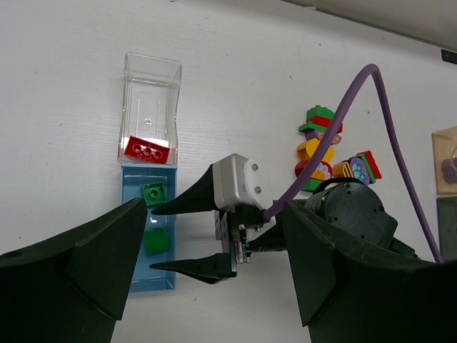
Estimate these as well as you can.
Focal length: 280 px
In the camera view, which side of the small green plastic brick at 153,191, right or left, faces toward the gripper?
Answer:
right
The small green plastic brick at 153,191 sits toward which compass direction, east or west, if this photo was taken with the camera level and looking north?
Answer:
west
